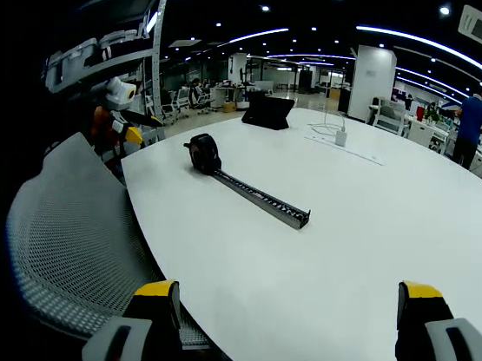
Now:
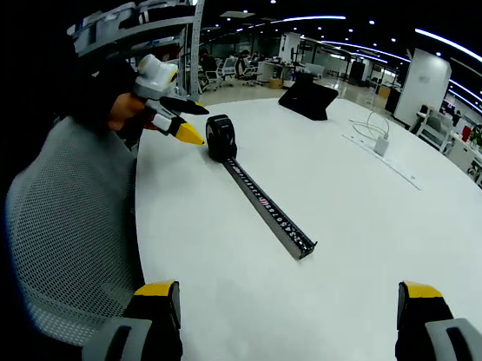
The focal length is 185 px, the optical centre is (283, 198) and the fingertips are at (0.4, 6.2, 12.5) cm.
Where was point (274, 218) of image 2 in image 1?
[269, 204]
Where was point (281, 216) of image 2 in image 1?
[275, 201]
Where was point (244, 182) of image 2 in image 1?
[236, 185]
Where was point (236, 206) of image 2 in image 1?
[233, 205]
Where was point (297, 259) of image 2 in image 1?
[298, 229]
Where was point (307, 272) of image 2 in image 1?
[309, 236]
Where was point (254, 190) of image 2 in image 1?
[245, 189]
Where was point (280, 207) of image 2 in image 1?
[272, 196]
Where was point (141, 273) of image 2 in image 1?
[158, 267]
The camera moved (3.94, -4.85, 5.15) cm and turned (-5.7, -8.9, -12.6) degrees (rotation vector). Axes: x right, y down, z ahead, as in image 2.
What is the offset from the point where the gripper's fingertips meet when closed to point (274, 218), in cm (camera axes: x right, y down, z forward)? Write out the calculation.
In image 1: (269, 204)
Lens distortion: small
Corrected for the turn = (269, 204) rotated by (5.7, 8.9, 12.6) degrees = (299, 186)
Parallax in y = 186 - 218 = -32 px
Pixels from centre = 186 - 198 = -12 px
Depth = (focal length · move down - pixels from centre · move ahead) / parallax = (185 · (-4.85) - (-12) · 5.15) / (-32) = (-897.25 - (-61.8)) / (-32) = -835.45 / (-32) = 26.1 cm
Right of the camera = (x - centre x) · depth / focal length = (274 - 283) · 26.1 / 185 = -1.3 cm
Down from the camera = (y - centre y) · depth / focal length = (218 - 198) · 26.1 / 185 = 2.8 cm
From the fingertips = (right, down, depth) - fingertips = (-1.3, 2.8, 26.1) - (0.4, 6.2, 12.5) = (-1.7, -3.4, 13.6) cm
Between the fingers? no
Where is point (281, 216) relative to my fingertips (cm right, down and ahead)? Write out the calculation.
In image 1: (275, 201)
Lens distortion: small
Corrected for the turn = (275, 201) rotated by (5.7, 8.9, 12.6) degrees = (305, 184)
Parallax in y = 184 - 216 = -32 px
Pixels from centre = 184 - 198 = -14 px
Depth = (focal length · move down - pixels from centre · move ahead) / parallax = (185 · (-4.85) - (-14) · 5.15) / (-32) = (-897.25 - (-72.1)) / (-32) = -825.15 / (-32) = 25.8 cm
Right of the camera = (x - centre x) · depth / focal length = (281 - 283) · 25.8 / 185 = -0.3 cm
Down from the camera = (y - centre y) · depth / focal length = (216 - 198) · 25.8 / 185 = 2.5 cm
From the fingertips = (right, down, depth) - fingertips = (-0.3, 2.5, 25.8) - (0.4, 6.2, 12.5) = (-0.7, -3.7, 13.3) cm
Between the fingers? no
